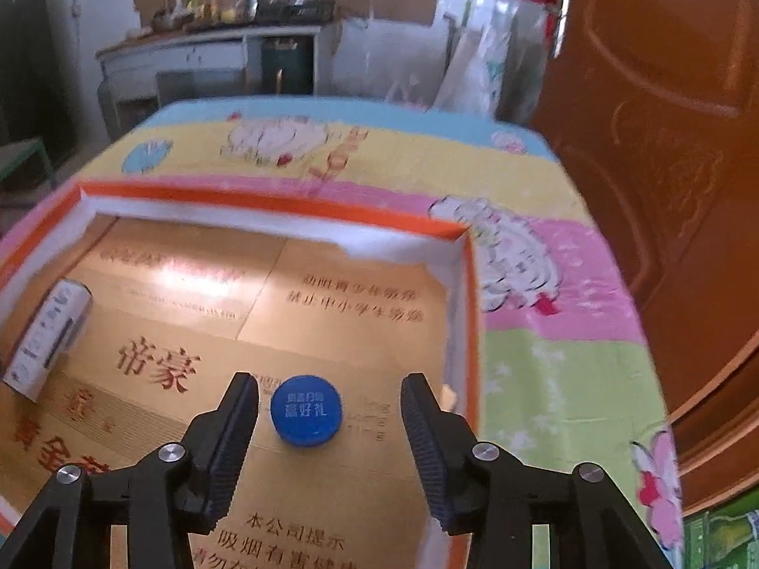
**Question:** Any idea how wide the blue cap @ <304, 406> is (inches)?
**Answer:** 1.2 in

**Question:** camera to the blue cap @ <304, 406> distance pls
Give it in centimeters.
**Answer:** 14.2 cm

